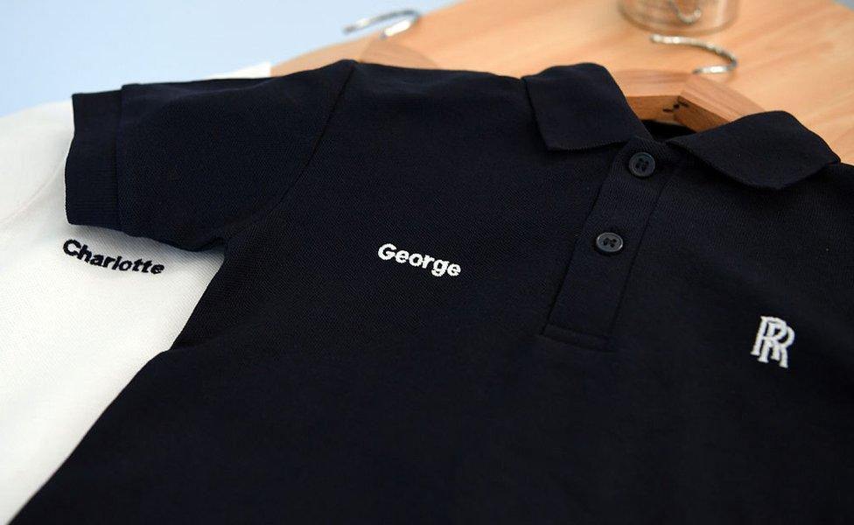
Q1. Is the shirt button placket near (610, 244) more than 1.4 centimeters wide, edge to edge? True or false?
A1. True.

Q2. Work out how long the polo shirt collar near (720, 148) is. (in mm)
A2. 145 millimeters.

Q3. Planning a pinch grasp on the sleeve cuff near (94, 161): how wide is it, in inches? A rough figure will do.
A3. 1 inch.

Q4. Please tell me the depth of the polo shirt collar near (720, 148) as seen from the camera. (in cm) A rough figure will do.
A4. 60 centimeters.

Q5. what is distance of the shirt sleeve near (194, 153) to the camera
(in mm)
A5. 615 millimeters.

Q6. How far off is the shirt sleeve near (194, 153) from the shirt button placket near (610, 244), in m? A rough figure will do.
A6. 0.19 meters.

